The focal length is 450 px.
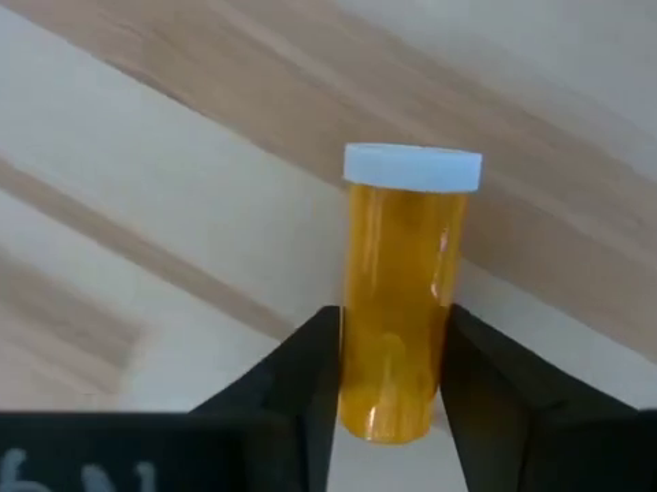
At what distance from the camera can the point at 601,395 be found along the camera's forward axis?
0.061m

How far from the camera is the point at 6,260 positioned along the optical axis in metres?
0.128

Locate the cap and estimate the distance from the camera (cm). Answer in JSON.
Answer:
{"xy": [414, 168], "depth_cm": 7.7}

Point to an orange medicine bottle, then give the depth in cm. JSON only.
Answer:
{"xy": [403, 293], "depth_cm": 8.5}

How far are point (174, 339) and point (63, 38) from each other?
8.2 cm

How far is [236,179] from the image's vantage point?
111 mm

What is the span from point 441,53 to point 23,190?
11.3 cm

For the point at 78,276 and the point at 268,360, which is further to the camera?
the point at 78,276

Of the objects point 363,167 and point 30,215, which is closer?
point 363,167

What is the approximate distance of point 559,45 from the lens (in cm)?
9.2

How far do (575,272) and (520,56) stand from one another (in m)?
0.052

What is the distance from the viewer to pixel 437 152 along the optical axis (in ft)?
0.266

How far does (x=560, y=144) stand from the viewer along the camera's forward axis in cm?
9.7

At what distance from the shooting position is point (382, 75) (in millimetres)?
99

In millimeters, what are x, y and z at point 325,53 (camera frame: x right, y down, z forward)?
(-1, -43, 100)

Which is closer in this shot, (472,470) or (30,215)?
(472,470)

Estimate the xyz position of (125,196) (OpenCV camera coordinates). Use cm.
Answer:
(-5.3, -1.3, 11.7)

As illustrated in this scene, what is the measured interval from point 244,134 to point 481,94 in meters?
0.056

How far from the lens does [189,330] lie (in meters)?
0.126
